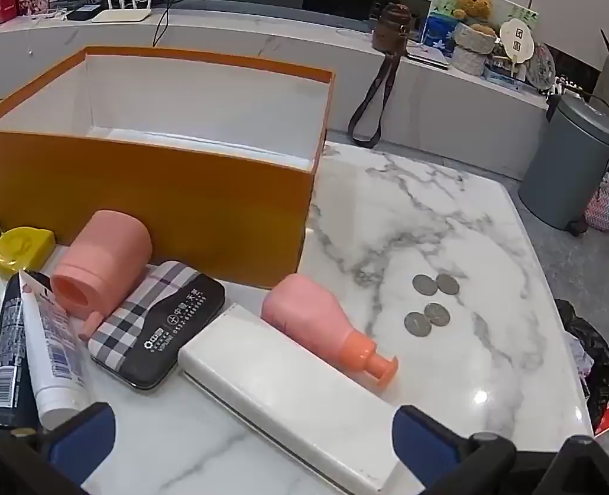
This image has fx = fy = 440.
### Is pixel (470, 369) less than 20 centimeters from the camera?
No.

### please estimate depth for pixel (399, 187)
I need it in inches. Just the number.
19.6

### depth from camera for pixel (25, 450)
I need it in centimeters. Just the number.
6.9

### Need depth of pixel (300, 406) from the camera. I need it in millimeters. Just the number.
250

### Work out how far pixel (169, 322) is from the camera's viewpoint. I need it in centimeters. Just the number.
28.8

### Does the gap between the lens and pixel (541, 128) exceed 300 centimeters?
No.

